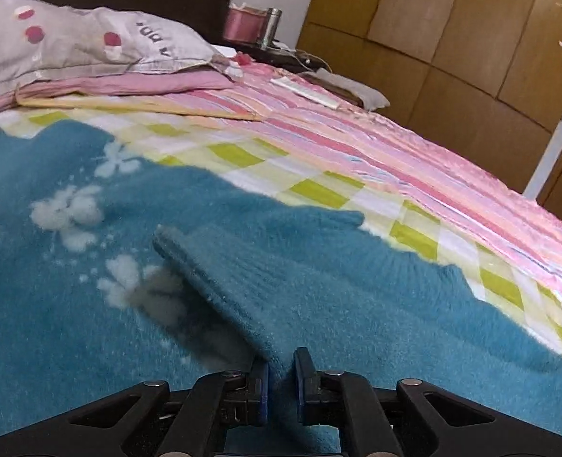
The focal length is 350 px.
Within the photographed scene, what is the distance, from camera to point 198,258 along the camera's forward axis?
0.497 feet

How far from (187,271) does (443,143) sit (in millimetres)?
2094

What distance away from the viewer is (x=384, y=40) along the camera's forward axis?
1838mm

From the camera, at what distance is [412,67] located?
182.8cm

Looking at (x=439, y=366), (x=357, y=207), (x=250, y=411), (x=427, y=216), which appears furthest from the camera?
(x=427, y=216)

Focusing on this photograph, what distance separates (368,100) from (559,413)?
1.248 metres

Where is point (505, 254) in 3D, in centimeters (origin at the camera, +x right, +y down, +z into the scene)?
(32.2, 2.8, 43.6)

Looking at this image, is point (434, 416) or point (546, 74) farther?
point (546, 74)

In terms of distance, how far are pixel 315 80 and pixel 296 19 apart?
1.031 m

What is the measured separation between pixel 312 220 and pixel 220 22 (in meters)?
1.270

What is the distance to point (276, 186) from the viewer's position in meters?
0.358

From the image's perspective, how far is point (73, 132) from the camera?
10.24 inches

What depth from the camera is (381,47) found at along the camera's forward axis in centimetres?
186.3

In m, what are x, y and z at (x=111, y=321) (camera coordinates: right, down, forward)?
(-0.082, 0.043, 0.154)

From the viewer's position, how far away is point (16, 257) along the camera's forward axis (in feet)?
0.499

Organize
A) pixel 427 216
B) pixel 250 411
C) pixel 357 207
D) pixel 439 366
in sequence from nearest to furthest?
pixel 250 411
pixel 439 366
pixel 357 207
pixel 427 216

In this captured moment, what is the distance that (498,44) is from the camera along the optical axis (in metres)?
1.541

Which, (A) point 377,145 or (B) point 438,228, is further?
(A) point 377,145

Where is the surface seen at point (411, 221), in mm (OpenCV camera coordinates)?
(149, -10, 389)

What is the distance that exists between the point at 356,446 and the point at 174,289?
147 mm

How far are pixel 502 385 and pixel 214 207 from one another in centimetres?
23.3

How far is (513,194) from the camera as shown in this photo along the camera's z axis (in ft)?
2.921

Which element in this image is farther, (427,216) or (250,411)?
(427,216)
